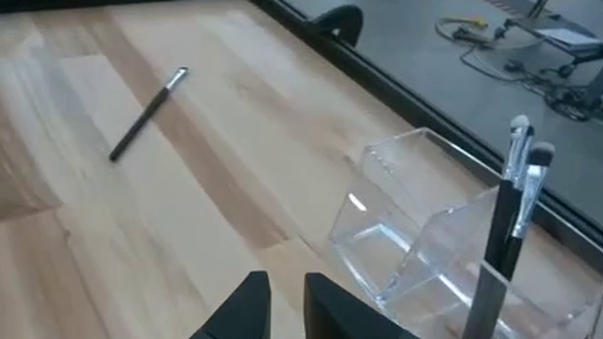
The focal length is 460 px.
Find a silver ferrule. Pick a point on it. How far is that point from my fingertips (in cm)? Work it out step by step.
Where the fingertips would meet: at (286, 287), depth ≈ 10.9 cm
Silver ferrule: at (536, 171), depth ≈ 23.0 cm
Forward = object depth - fingertip depth = 23.0 - 10.9 = 12.1 cm
Right of the fingertips ≈ 13.9 cm
Down from the fingertips ≈ -3.8 cm
Distance = √(forward² + right² + down²) = √(12.1² + 13.9² + (-3.8)²) = 18.8 cm
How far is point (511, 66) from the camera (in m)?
2.689
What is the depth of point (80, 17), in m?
0.477
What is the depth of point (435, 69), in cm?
251.0
